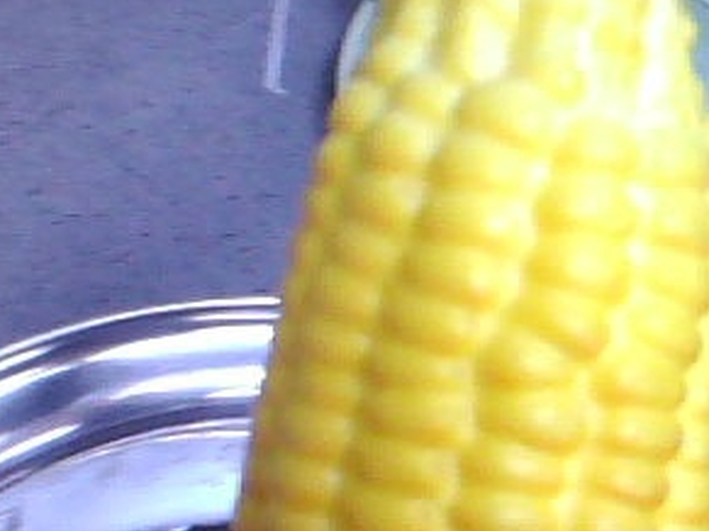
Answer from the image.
(1) Give me the depth of pixel column 666, row 25.
Solution: Approximately 9.4 cm.
(2) Quick one: depth of pixel column 566, row 125?
Solution: That's 8.9 cm.
(3) Is pixel column 76, row 266 less than 86 cm out from the lens?
Solution: Yes.
(4) What's farther from the viewpoint: pixel column 500, row 191 or pixel column 147, row 169?
Solution: Pixel column 147, row 169 lies farther out.
(5) Along the viewing direction, how far away is pixel column 57, row 520?
Solution: It's about 23.7 cm away.
(6) Distance from camera to pixel column 486, row 35: does it exceed 14 cm?
Solution: No.
